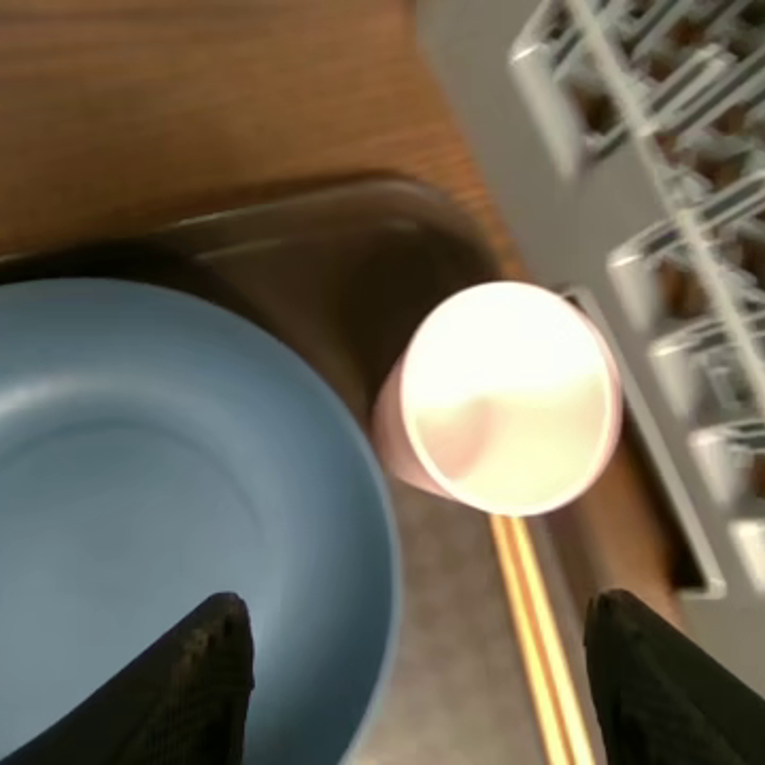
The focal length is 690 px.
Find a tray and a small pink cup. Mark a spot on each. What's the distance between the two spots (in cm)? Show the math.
Tray: at (334, 262), depth: about 30.5 cm
Small pink cup: at (498, 411), depth: about 27.7 cm
Gap across the image: about 9.4 cm
Depth gap = 30.5 - 27.7 = 2.8 cm
Straight-line distance = sqrt(gap across the image^2 + depth gap^2) = sqrt(9.4^2 + 2.8^2) = 9.8 cm
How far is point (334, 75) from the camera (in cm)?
32.5
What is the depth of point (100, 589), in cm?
25.4
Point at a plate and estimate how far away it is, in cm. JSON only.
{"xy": [69, 460], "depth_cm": 25.8}
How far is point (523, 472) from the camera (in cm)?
24.0
